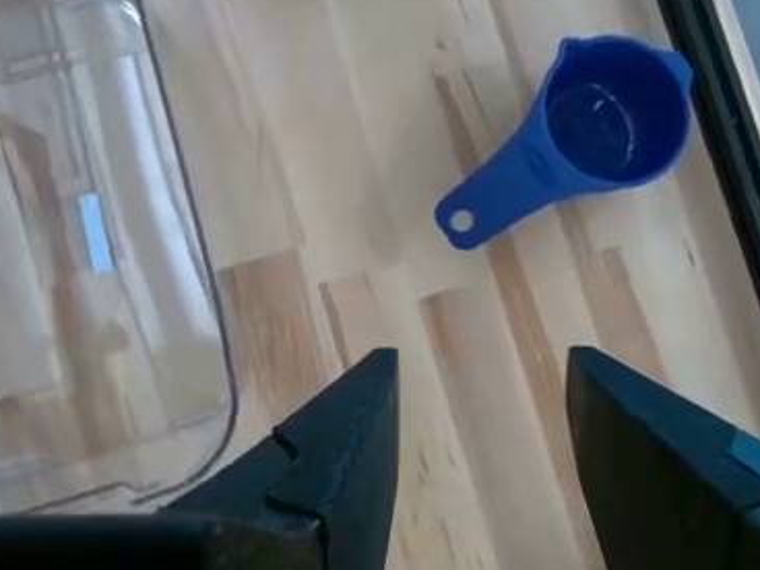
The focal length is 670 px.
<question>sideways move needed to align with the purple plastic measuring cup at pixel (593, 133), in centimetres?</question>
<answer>It comes to 8 cm right.</answer>
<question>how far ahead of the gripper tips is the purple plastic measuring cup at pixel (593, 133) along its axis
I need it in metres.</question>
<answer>That'd be 0.27 m.</answer>
